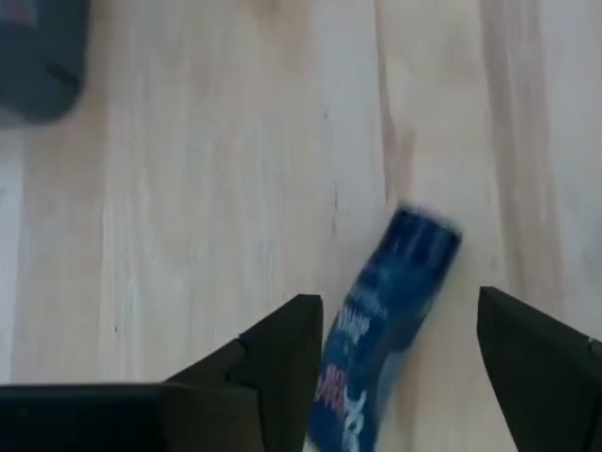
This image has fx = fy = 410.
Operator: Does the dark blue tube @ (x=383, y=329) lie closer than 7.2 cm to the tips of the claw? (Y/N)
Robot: Y.
